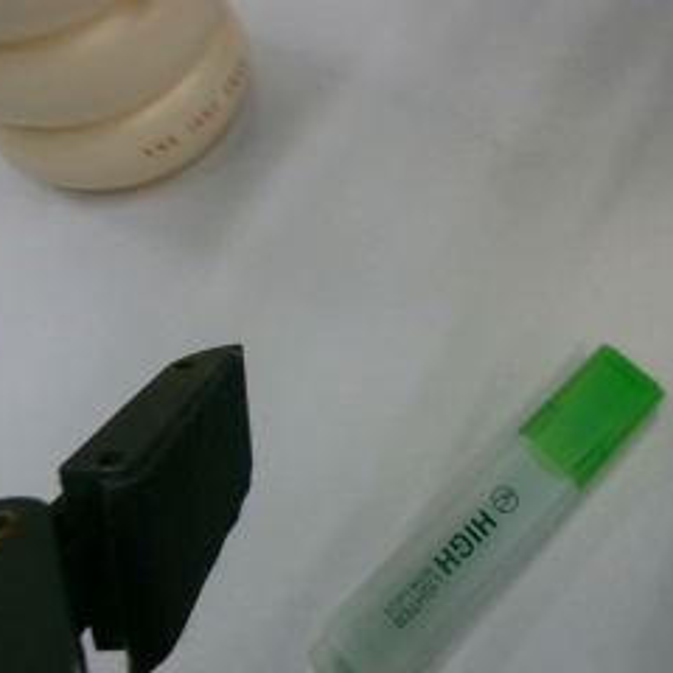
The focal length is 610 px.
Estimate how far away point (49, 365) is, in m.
0.203
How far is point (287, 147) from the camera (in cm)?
23.7
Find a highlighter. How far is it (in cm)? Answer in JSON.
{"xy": [483, 539], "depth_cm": 16.7}
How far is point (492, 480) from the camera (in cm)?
17.5
